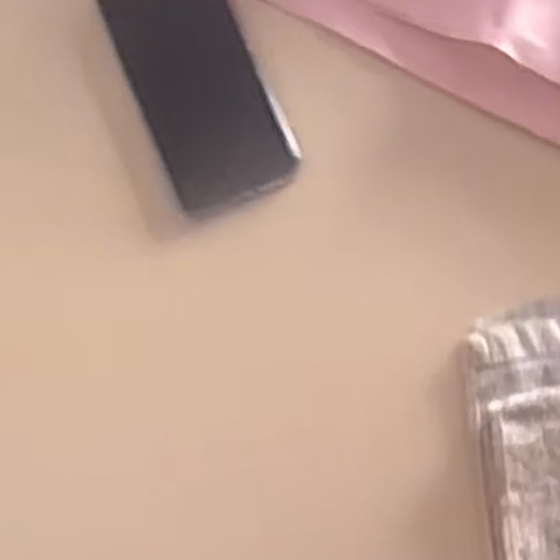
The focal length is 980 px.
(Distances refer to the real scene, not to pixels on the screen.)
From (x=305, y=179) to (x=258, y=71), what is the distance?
0.244 ft

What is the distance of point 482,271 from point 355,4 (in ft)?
0.598

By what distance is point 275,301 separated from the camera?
610mm

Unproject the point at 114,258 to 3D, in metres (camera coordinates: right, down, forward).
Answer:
(-0.099, -0.015, 0.621)

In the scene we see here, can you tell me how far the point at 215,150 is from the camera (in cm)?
60.5

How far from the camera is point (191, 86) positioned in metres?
0.610

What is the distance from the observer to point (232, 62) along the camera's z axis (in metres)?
0.609

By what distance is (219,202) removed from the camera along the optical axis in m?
0.608

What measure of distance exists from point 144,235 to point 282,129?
4.18 inches

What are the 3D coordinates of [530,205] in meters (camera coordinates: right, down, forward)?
(0.148, -0.043, 0.571)

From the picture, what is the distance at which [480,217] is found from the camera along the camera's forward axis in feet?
1.901

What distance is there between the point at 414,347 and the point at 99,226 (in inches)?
8.10

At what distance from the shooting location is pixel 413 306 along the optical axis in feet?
1.934

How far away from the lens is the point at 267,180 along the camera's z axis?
602 millimetres

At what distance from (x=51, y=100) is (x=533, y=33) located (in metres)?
0.301

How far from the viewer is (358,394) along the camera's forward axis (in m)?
0.600

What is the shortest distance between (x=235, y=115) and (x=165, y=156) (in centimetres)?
4.9

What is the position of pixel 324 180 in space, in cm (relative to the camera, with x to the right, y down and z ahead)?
(2.7, -6.0, 59.5)
